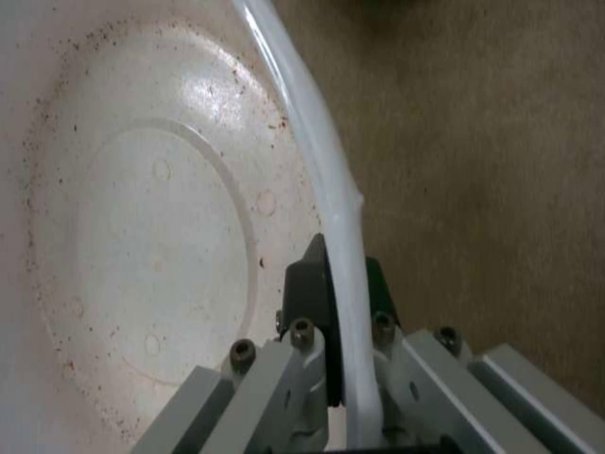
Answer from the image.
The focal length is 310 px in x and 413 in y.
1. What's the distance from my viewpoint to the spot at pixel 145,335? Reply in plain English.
The depth of the spot at pixel 145,335 is 0.18m.
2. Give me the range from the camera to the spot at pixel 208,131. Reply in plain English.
As far as I can tell, the spot at pixel 208,131 is 0.17m from the camera.
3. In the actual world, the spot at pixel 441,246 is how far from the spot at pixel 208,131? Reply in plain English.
Measured in 3D, the distance from the spot at pixel 441,246 to the spot at pixel 208,131 is 0.61m.
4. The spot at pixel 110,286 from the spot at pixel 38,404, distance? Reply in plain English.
In the real scene, the spot at pixel 110,286 and the spot at pixel 38,404 are separated by 0.06m, point to point.
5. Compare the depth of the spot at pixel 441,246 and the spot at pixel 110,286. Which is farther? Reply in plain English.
Between the spot at pixel 110,286 and the spot at pixel 441,246, the one that lies farther from the camera is the spot at pixel 441,246.
